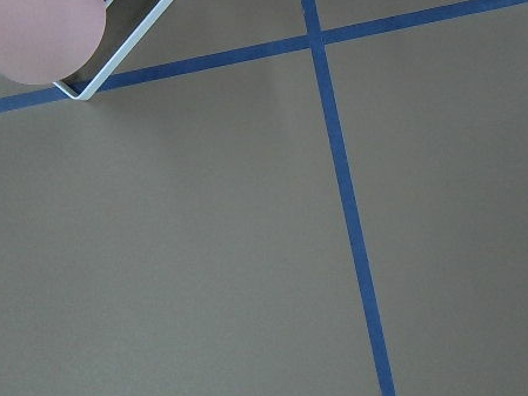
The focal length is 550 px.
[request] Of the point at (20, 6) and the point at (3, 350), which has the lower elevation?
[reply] the point at (3, 350)
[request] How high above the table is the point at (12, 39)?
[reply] ~0.108 m
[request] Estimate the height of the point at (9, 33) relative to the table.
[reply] ~0.111 m
